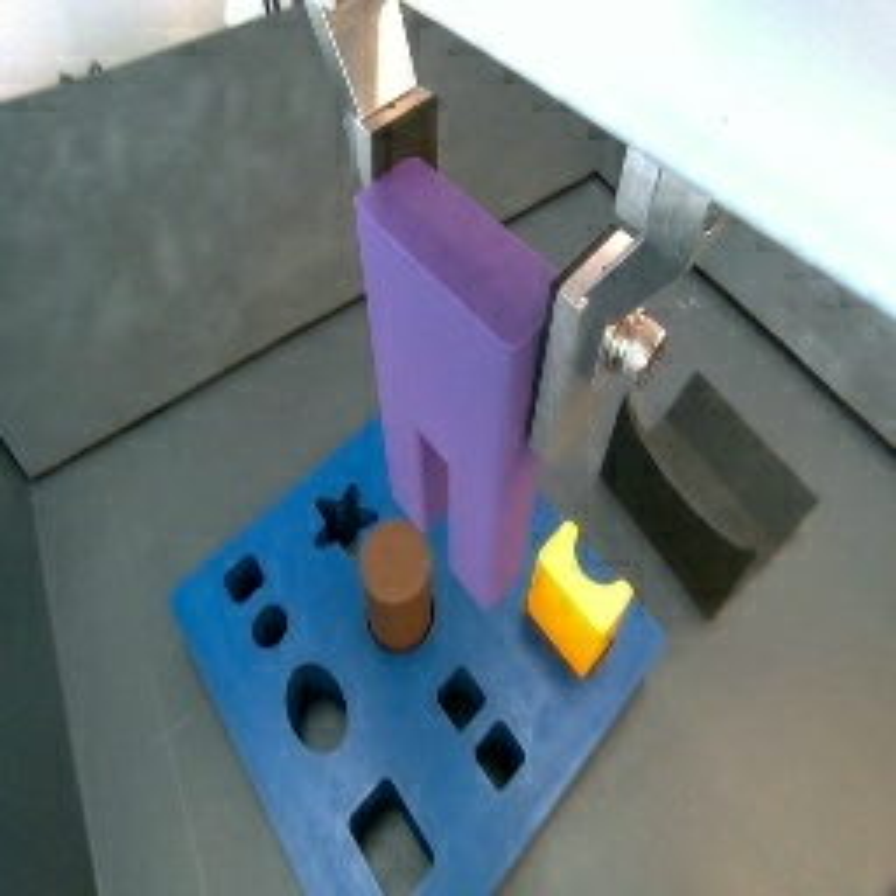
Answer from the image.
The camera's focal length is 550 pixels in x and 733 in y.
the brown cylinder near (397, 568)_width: 1.4 inches
